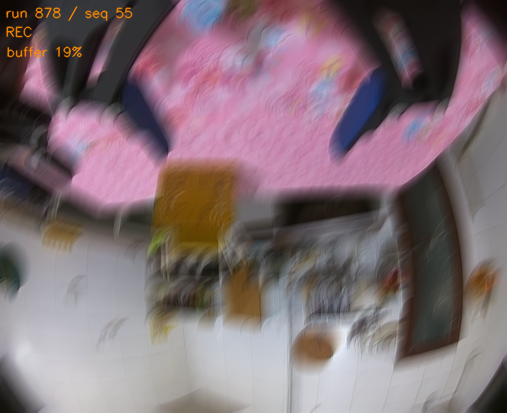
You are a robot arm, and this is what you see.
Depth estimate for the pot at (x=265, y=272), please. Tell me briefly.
Roughly 1306mm.
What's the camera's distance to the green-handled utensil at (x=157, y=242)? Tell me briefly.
The green-handled utensil at (x=157, y=242) sits about 322mm away.
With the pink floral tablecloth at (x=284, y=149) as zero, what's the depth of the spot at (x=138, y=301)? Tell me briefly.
I'd say 1225mm.
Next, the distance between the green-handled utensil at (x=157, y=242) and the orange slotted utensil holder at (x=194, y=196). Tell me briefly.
My estimate is 110mm.
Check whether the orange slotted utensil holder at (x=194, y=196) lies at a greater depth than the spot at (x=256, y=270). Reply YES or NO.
NO.
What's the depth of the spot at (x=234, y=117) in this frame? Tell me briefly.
The spot at (x=234, y=117) sits about 255mm away.
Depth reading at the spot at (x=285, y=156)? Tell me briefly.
I'd estimate 348mm.
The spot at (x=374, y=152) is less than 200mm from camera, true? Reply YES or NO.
NO.
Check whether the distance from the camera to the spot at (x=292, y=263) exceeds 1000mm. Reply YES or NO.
YES.
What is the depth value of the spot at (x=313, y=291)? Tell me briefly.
Somewhere near 1389mm.
